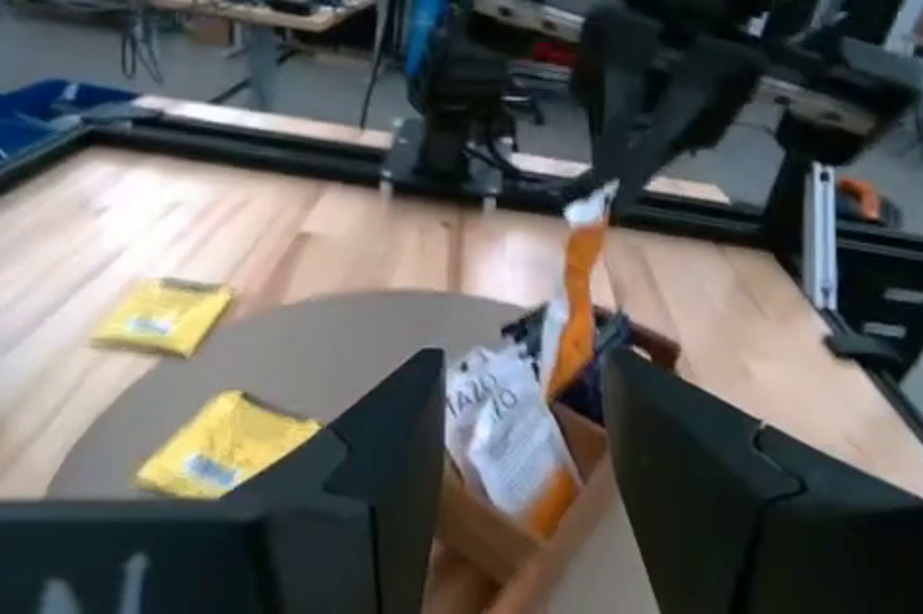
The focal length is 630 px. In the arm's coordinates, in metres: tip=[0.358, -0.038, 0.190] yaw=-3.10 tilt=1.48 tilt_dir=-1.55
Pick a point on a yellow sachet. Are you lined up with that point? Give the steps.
Yellow sachet: at (240, 437)
Where the gripper would land if lowered vertically: below the picture
Gap right in the picture ≈ -0.105 m
Gap up in the picture ≈ 0.173 m
Picture right, in the arm's axes = (cos(yaw), sin(yaw)) = (cos(-3.10), sin(-3.10)) = (-0.999, -0.042)
Picture up, in the arm's axes = (-sin(yaw), cos(yaw)) = (0.042, -0.999)
Move = gap right · picture right + gap up · picture up = -0.105 · (-0.999, -0.042) + 0.173 · (0.042, -0.999) = (0.112, -0.168) m
Goal = tip + move = (0.358, -0.038) + (0.112, -0.168) = (0.470, -0.206) m
Distance to move = √(0.112² + (-0.168)²) = 0.202 m
Lined up (within 0.02 m)? 0.202 ≥ 0.02, so no
